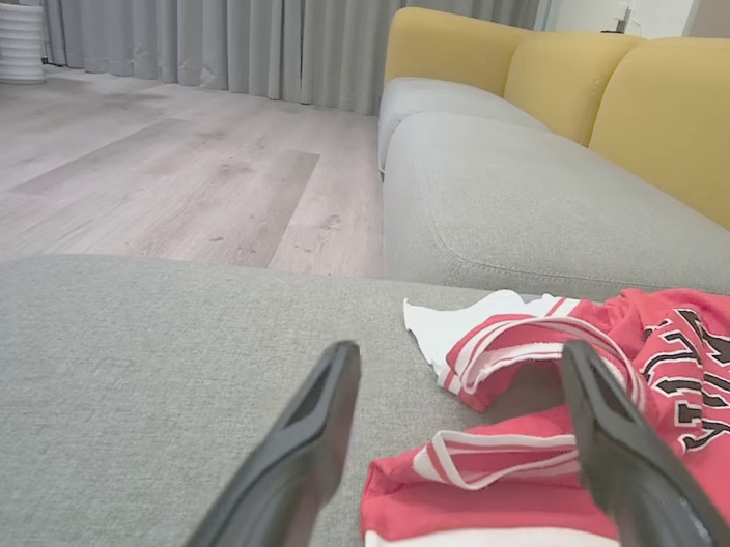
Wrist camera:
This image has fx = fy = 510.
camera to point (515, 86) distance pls about 2.4 m
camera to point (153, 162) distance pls about 1.9 m
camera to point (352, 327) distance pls about 0.3 m
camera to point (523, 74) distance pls about 2.3 m
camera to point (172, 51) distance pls about 3.4 m
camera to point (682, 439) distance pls about 0.2 m
